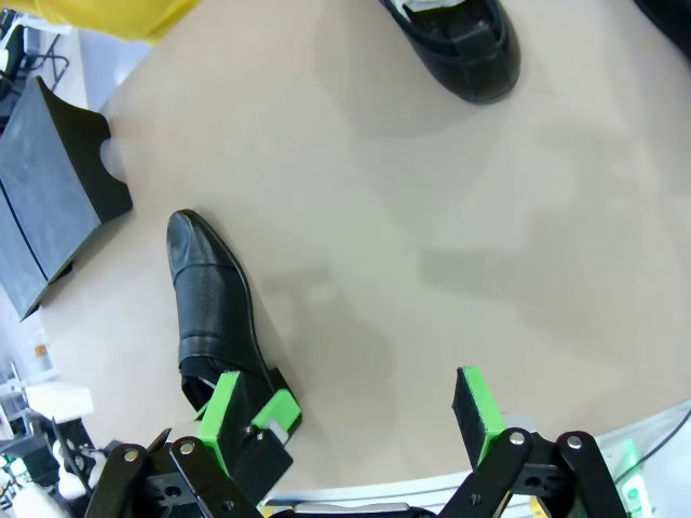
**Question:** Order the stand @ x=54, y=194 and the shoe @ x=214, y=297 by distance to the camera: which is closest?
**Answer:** Closer: the shoe

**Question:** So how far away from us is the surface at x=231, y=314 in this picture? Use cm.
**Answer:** Estimated at 36.8 cm.

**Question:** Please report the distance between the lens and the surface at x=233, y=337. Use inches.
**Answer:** Close to 14.2 in.

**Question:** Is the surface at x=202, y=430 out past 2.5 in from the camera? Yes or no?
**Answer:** yes

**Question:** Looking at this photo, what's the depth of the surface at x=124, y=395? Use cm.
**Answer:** Somewhere near 55.4 cm.

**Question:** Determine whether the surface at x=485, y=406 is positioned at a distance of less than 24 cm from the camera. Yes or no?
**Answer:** yes

